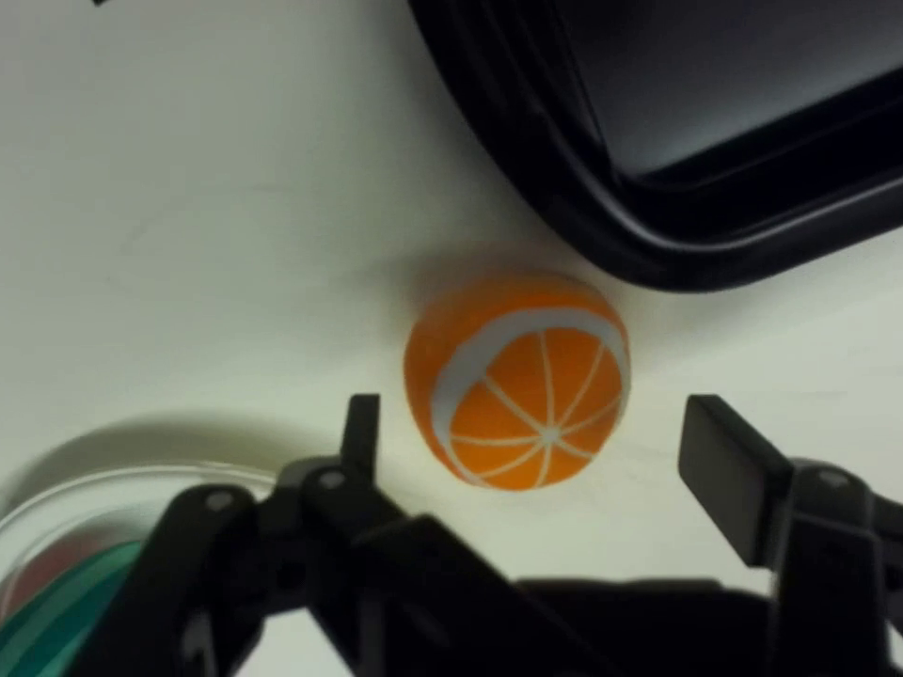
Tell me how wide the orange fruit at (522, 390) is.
5.5 centimetres
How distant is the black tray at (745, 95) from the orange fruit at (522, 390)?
8.7 centimetres
